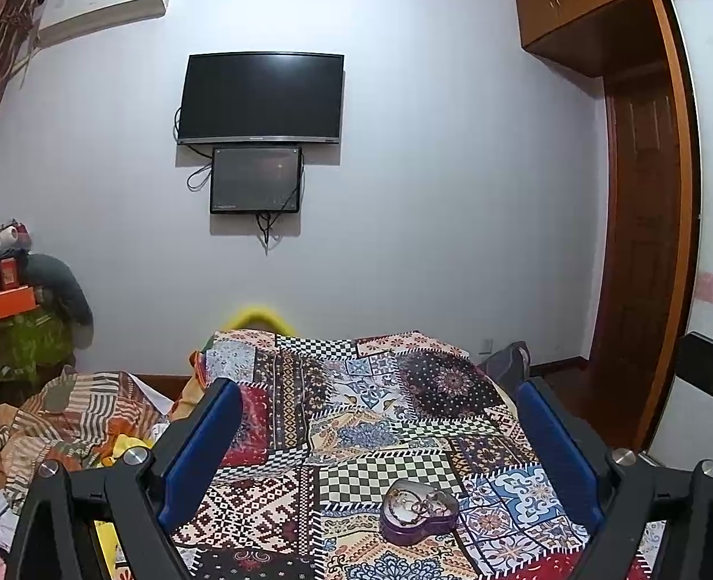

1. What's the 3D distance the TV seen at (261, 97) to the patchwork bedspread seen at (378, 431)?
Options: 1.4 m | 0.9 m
1.4 m
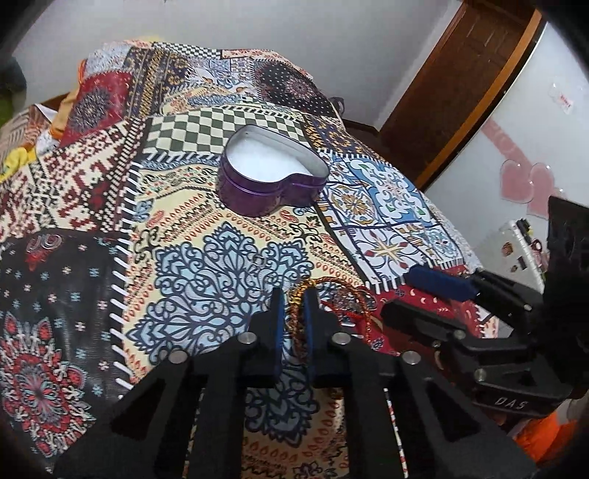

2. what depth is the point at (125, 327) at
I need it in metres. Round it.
0.1 m
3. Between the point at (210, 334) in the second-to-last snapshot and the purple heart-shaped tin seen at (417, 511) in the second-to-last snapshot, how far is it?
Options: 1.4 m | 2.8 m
1.4 m
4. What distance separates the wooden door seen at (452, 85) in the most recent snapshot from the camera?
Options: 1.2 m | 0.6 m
1.2 m
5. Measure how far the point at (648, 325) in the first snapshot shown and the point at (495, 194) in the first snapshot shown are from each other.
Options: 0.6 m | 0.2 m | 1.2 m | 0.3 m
1.2 m
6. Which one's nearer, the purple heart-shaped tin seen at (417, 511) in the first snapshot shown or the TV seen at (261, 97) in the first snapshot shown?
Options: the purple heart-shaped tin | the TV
the purple heart-shaped tin
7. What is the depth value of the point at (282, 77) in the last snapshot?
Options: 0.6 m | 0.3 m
0.6 m
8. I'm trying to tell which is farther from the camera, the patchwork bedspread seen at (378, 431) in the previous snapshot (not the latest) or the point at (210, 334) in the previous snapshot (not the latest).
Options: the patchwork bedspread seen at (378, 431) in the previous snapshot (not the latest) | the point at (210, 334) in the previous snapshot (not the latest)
the point at (210, 334) in the previous snapshot (not the latest)
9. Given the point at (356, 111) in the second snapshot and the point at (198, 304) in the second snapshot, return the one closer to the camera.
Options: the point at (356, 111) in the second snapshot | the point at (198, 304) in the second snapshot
the point at (198, 304) in the second snapshot
